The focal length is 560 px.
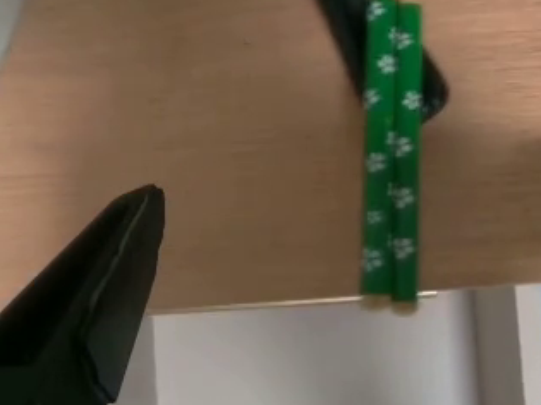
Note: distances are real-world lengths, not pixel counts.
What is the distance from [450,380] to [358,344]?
99 millimetres

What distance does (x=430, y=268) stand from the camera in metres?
0.15

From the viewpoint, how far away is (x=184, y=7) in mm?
162

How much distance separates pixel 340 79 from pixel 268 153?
0.03 m

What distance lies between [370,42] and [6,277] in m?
0.12

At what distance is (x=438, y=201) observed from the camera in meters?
0.15

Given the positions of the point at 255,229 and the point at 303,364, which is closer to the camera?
the point at 255,229

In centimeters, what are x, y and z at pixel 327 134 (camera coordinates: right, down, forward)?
(1.6, -1.9, 15.3)

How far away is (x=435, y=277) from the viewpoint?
5.76 inches

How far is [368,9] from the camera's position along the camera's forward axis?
15.3 cm

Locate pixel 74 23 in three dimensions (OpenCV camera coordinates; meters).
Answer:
(-0.054, -0.050, 0.165)

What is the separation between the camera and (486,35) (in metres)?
0.15

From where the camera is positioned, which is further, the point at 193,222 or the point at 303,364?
the point at 303,364

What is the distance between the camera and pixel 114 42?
163 mm

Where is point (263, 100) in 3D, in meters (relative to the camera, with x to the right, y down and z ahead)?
(-0.001, -0.028, 0.156)

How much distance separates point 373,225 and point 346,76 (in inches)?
1.70

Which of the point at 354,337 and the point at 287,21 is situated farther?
the point at 354,337

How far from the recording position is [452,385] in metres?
0.54

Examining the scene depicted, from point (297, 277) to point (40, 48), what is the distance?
95 millimetres

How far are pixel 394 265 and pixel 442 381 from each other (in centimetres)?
45.5

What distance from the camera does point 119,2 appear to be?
0.538ft
